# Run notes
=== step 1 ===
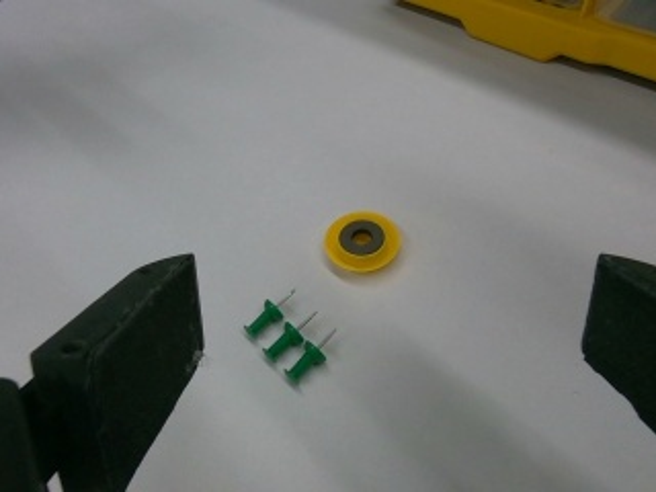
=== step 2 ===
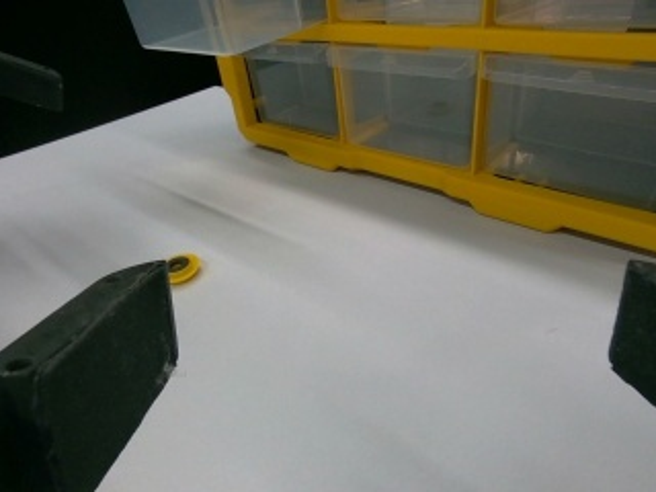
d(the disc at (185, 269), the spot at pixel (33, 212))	206 mm
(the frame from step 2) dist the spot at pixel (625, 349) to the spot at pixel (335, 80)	317 mm
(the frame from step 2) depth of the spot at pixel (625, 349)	79 mm
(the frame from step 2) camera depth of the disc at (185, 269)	290 mm
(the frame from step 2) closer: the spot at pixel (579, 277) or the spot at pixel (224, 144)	the spot at pixel (579, 277)
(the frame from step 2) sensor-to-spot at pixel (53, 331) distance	67 mm
